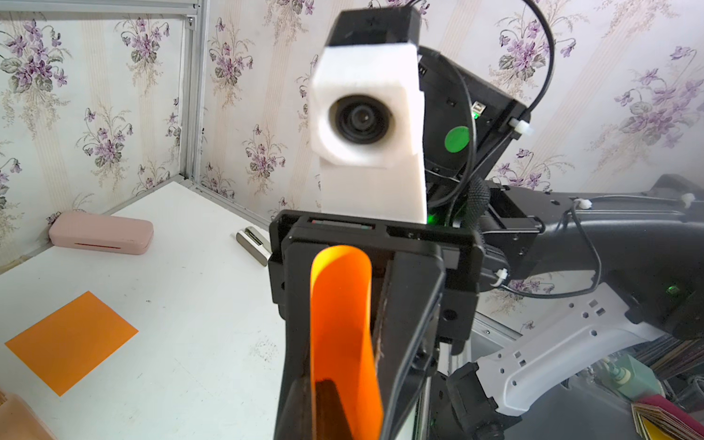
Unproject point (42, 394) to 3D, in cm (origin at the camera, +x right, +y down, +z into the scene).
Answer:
(-40.7, 21.5, 37.5)

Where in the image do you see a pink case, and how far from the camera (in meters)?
(101, 232), 0.557 meters

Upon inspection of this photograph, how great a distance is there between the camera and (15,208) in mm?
477

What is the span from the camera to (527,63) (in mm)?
584

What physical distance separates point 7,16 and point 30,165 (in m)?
0.214

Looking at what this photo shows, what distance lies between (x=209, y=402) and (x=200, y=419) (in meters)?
0.023

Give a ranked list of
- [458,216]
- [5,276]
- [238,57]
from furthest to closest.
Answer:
[238,57] → [5,276] → [458,216]

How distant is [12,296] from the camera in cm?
44.2

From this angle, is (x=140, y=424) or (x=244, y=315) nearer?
(x=140, y=424)

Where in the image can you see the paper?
[340, 317]

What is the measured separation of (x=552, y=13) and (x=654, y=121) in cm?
23.5

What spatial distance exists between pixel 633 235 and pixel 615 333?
0.534 ft

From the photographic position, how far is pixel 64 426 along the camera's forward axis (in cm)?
36.3

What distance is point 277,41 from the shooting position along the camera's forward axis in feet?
2.193

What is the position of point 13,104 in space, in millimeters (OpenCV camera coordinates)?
(-517, -165, 425)

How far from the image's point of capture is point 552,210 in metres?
0.275

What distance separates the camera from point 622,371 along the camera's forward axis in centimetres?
77.5

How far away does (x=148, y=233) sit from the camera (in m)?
0.595

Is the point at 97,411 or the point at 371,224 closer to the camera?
the point at 371,224
